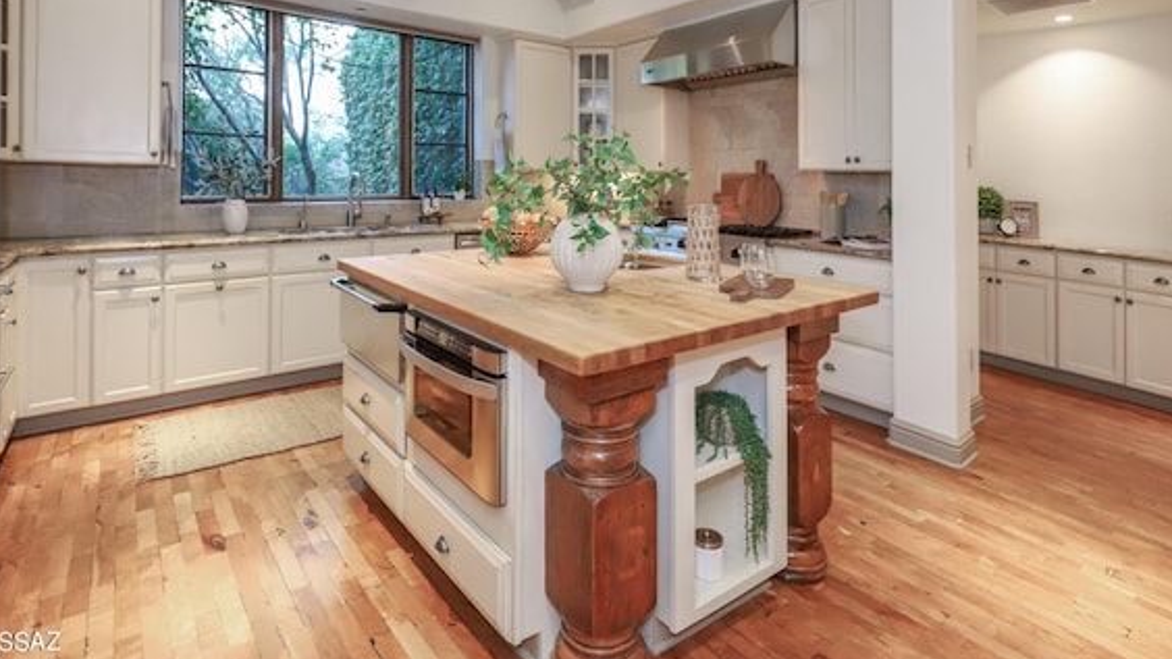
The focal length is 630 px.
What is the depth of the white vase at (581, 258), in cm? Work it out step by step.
Edges: (585, 215), (585, 293)
Real size ≈ 22.0 cm
Apparent size = 293 − 215 = 78 px
Depth = focal length × real size / apparent size = 630 × 22.0 / 78 = 177.7 cm
